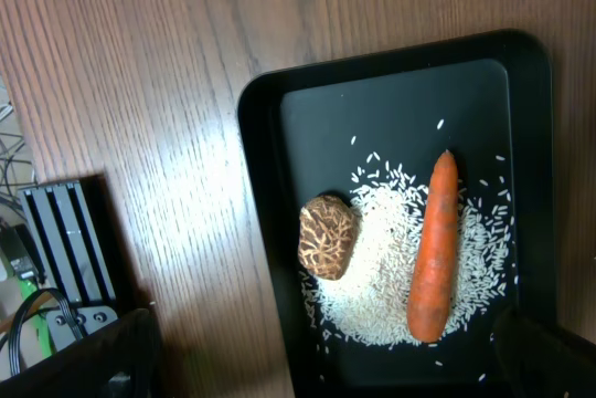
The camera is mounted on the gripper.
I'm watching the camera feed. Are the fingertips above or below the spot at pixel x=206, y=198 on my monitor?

below

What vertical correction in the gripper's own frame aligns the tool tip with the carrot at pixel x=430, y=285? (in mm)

down by 91

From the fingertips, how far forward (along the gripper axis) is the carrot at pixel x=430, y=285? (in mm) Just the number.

127

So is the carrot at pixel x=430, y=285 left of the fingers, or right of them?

right

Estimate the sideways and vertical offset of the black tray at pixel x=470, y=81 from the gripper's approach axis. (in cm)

right by 9.6, up by 3.9

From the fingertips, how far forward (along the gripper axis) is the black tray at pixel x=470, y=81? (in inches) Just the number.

7.0

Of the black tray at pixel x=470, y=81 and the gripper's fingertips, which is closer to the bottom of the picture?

the gripper's fingertips

